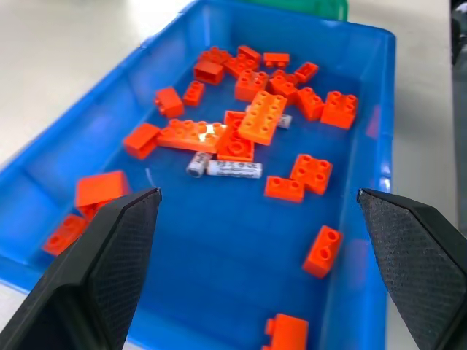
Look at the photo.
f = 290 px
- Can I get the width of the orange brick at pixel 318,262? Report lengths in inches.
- around 0.6 in
